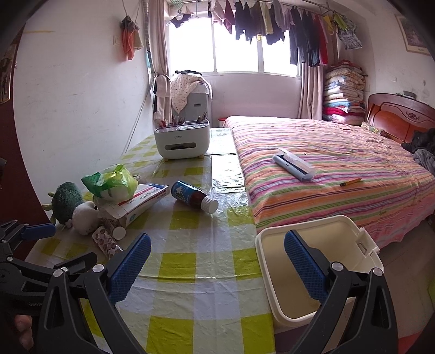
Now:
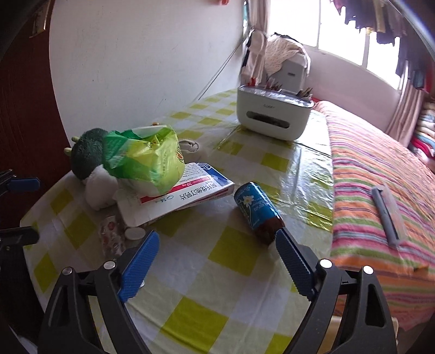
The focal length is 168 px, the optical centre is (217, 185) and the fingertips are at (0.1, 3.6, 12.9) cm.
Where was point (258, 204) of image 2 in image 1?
[185, 188]
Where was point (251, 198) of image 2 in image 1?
[180, 187]
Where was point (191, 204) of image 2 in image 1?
[148, 201]
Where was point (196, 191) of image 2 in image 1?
[147, 194]
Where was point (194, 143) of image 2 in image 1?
[136, 176]
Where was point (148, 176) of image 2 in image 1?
[122, 183]
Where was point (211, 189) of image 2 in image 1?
[156, 191]
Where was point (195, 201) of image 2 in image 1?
[149, 198]
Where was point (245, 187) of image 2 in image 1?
[175, 184]
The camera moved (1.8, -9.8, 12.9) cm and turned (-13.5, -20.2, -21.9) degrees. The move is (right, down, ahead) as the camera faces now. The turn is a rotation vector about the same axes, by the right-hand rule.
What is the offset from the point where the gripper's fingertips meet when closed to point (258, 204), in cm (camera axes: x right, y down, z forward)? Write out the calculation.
Match in image 1: (185, 188)
Lens distortion: small
With the camera's turn undone = (185, 188) rotated by (13.5, 20.2, 21.9) degrees = (253, 147)
Disparity in y = 147 - 204 = -57 px
Pixels from centre = 147 - 185 = -38 px
Depth = (focal length * move down - pixels from centre * move ahead) / disparity = (168 * (-9.8) - (-38) * 12.9) / (-57) = (-1646.4 - (-490.2)) / (-57) = -1156.2 / (-57) = 20.3 cm
Right of the camera ~ 5.1 cm
Down from the camera ~ 2.5 cm
Offset = (right, down, depth) - fingertips = (5.1, 2.5, 20.3) - (0.1, 3.6, 12.9) = (5.0, -1.1, 7.4) cm
Between the fingers? no
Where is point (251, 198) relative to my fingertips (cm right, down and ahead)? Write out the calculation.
Match in image 1: (180, 187)
Lens distortion: small
With the camera's turn undone = (180, 187) rotated by (13.5, 20.2, 21.9) degrees = (248, 145)
Disparity in y = 145 - 198 = -53 px
Pixels from centre = 145 - 185 = -40 px
Depth = (focal length * move down - pixels from centre * move ahead) / disparity = (168 * (-9.8) - (-40) * 12.9) / (-53) = (-1646.4 - (-516)) / (-53) = -1130.4 / (-53) = 21.3 cm
Right of the camera = (x - centre x) * depth / focal length = (251 - 217) * 21.3 / 168 = 4.3 cm
Down from the camera = (y - centre y) * depth / focal length = (198 - 185) * 21.3 / 168 = 1.6 cm
Offset = (right, down, depth) - fingertips = (4.3, 1.6, 21.3) - (0.1, 3.6, 12.9) = (4.2, -2.0, 8.4) cm
Between the fingers? no
